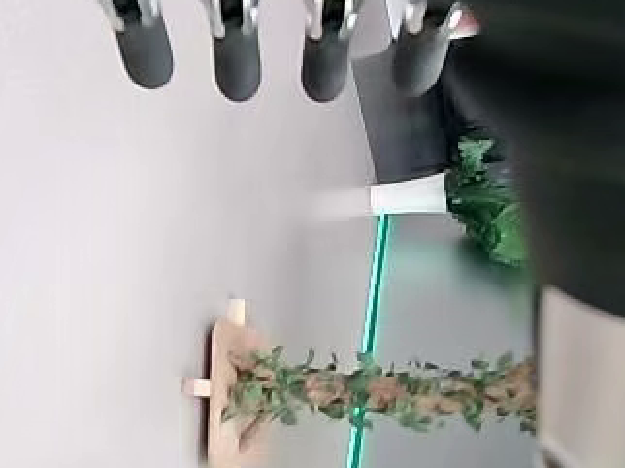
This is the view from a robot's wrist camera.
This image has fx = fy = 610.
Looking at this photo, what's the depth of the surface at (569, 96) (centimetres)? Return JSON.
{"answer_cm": 6.5}
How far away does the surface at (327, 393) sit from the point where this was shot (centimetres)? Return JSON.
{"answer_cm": 88.2}
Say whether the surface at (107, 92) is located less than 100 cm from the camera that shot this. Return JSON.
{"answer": true}
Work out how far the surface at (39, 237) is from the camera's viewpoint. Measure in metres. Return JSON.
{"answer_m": 0.608}
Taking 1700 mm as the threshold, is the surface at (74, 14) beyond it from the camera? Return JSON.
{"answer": false}
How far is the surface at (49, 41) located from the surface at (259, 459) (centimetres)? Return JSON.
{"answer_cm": 68.8}
